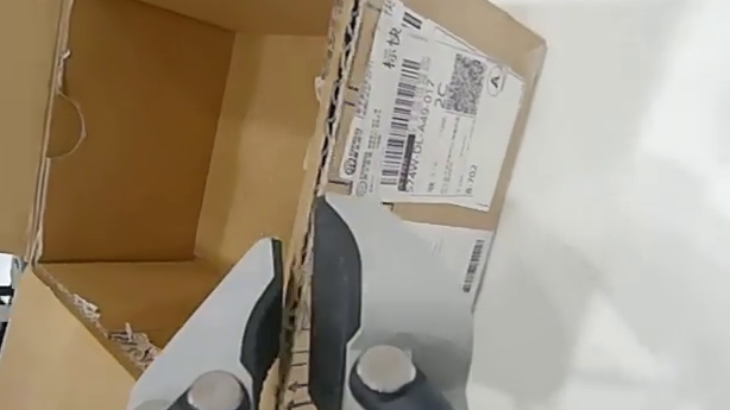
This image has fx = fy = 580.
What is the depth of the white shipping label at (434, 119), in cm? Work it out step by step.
Actual span ≈ 7.5 cm
Edge pixels: (413, 201), (456, 37)
Span in the image = √((456 - 413)² + (201 - 37)²) = 170 px
Distance = focal length · actual span / span in the image = 580 · 7.5 / 170 = 25.6 cm
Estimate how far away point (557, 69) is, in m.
0.317
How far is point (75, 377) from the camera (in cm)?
35.0
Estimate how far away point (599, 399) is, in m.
0.293
